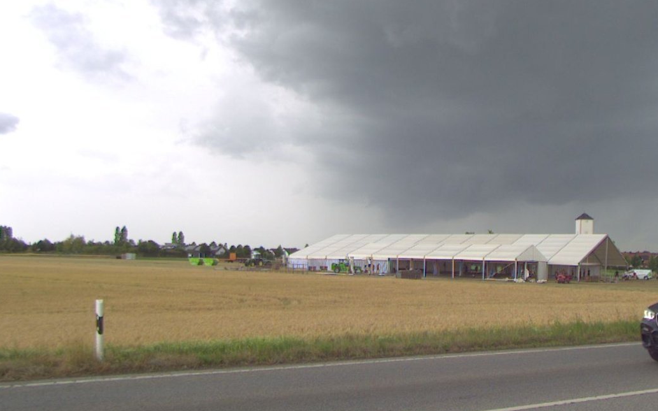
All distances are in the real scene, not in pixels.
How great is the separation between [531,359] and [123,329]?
906 cm

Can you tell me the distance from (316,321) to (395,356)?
6.12m

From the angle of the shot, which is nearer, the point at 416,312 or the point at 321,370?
the point at 321,370

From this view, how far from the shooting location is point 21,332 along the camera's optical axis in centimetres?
1348

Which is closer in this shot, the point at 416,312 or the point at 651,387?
the point at 651,387

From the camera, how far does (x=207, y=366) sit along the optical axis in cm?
910

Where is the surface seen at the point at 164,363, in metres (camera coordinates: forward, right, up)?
(9.27, -2.40, -2.23)

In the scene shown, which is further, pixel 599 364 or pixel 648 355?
pixel 648 355

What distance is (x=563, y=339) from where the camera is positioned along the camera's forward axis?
42.0 ft

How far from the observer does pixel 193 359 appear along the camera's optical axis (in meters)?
9.58

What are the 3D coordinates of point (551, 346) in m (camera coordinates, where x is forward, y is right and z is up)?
(11.51, 4.24, -2.58)

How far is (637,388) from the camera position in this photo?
7.42m

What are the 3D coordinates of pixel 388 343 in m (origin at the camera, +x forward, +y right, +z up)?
(11.26, 1.09, -2.42)

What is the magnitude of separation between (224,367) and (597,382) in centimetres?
512

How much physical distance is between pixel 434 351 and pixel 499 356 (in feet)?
3.74

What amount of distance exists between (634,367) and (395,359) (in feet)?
12.1

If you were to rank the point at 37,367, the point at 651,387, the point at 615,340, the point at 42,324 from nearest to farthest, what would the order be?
1. the point at 651,387
2. the point at 37,367
3. the point at 615,340
4. the point at 42,324

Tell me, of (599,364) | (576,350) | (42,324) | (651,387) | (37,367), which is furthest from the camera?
(42,324)

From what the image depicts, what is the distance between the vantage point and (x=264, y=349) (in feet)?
33.7

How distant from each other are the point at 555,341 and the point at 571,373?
409 cm

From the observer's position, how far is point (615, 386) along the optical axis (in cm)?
765

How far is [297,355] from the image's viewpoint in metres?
10.1

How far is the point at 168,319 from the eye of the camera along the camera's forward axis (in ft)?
53.5
